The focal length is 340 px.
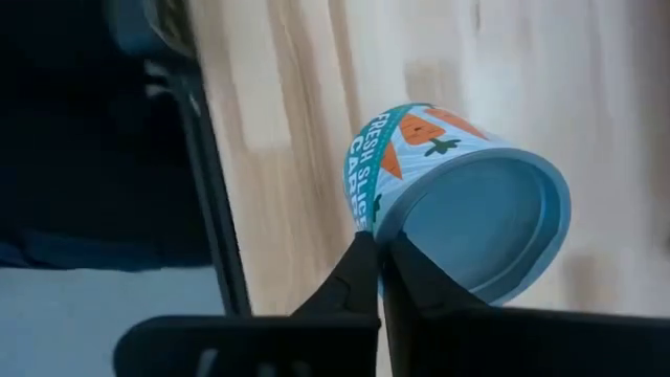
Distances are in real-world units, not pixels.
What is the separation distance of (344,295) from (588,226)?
0.237 m

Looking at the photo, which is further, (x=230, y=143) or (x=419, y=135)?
(x=230, y=143)

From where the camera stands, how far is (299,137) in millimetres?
235

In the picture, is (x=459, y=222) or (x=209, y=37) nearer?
(x=459, y=222)

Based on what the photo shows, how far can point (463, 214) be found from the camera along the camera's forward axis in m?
0.124

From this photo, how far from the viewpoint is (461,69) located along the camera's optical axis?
225mm

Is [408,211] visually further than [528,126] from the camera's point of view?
No

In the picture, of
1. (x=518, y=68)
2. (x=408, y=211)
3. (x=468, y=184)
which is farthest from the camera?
(x=518, y=68)

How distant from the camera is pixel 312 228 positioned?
0.240 metres

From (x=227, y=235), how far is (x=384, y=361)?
0.146m

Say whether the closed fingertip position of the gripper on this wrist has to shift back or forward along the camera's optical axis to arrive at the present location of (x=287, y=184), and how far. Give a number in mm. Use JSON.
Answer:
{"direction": "forward", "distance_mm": 129}

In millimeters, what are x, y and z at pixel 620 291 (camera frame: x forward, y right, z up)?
(233, 195, -69)

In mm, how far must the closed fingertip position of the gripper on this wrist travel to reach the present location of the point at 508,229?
55

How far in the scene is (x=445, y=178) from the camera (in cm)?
11.8

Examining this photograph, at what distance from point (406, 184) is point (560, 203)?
0.190 feet

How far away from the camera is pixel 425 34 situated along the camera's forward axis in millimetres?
224

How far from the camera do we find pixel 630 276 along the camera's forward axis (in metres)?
0.231

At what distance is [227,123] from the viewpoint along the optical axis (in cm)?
23.5

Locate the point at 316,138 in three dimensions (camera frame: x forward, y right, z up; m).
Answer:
(0.234, -0.014, 0.036)

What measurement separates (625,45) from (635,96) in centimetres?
3.4

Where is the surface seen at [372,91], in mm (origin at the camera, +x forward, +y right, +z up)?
(229, 23, 67)

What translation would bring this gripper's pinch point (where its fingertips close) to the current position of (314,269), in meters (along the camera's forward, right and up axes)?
(0.134, -0.027, -0.037)

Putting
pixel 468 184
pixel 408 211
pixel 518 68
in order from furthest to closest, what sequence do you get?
pixel 518 68 → pixel 468 184 → pixel 408 211

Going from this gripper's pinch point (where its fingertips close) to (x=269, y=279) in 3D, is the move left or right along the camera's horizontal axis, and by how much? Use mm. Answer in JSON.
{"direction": "left", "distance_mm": 60}

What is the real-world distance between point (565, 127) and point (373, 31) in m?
0.143

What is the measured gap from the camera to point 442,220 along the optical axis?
0.124 m

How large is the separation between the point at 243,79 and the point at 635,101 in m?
0.260
